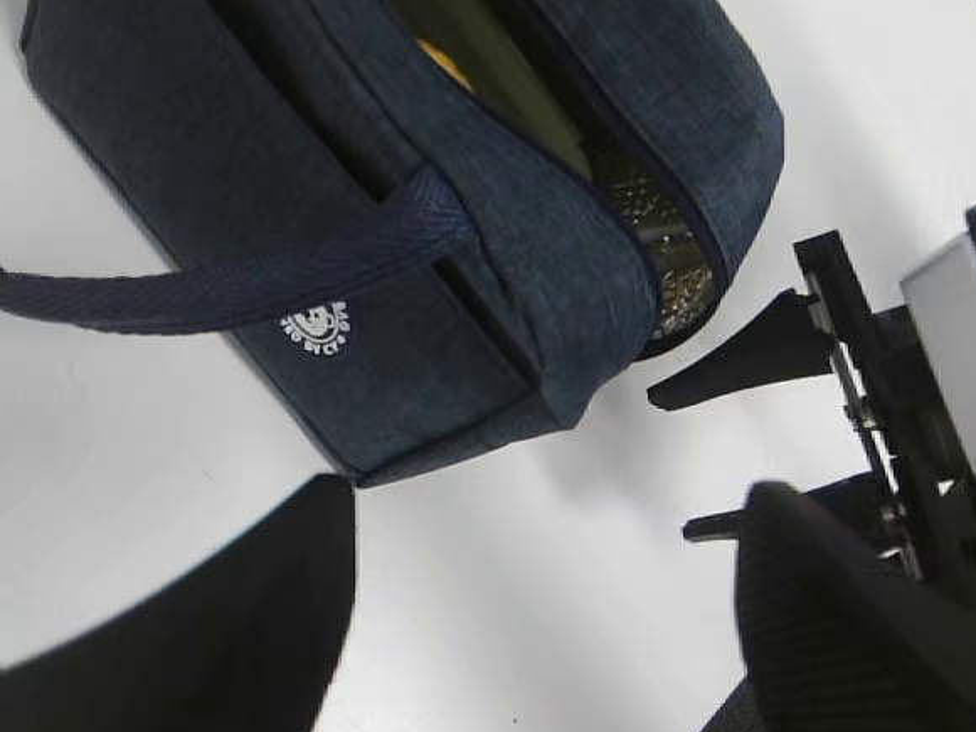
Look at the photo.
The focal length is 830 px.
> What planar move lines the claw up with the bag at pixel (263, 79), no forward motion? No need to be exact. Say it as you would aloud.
Eighty-three millimetres left; fifty-five millimetres up.
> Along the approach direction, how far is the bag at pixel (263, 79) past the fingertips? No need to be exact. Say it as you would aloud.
One hundred forty-nine millimetres.
